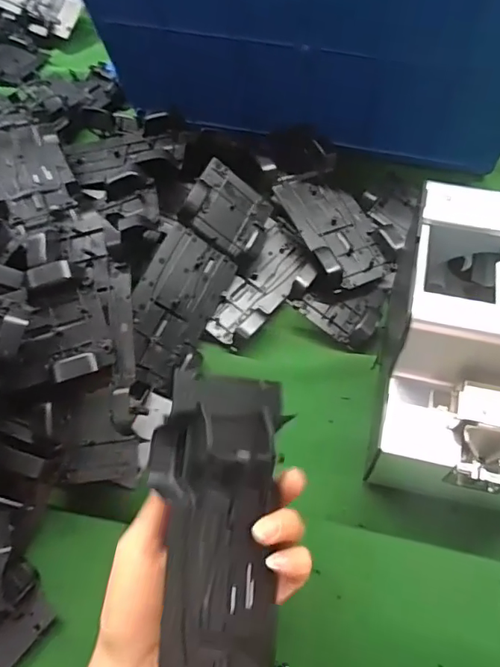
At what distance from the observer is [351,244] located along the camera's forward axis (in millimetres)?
441

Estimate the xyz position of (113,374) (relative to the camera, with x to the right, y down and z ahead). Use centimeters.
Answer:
(-9.4, 2.8, 36.3)

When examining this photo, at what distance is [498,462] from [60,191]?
0.401 m

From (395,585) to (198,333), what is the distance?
24.7cm

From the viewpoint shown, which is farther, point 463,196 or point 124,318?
point 124,318

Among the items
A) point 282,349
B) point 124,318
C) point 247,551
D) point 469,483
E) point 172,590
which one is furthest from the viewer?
point 282,349

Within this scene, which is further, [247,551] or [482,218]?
[482,218]

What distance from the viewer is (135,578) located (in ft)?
0.876

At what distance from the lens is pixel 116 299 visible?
0.374 meters

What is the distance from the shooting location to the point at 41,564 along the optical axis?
36.0 cm

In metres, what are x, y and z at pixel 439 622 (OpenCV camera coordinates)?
(0.129, 0.194, 0.327)

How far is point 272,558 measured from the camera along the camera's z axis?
0.873ft

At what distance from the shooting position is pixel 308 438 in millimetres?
394

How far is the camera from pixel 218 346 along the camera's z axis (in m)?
0.432

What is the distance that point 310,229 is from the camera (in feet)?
1.475

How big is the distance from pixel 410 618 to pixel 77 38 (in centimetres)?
77.4

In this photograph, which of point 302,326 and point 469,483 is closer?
point 469,483

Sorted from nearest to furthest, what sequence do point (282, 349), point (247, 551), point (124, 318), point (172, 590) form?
1. point (172, 590)
2. point (247, 551)
3. point (124, 318)
4. point (282, 349)

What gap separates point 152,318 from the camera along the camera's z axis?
0.412 m

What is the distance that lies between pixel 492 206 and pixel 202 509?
264 mm

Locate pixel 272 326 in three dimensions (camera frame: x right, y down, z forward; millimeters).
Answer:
(23, -7, 450)

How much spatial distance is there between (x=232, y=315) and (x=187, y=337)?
4.4cm

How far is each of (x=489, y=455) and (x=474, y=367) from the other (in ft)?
0.188
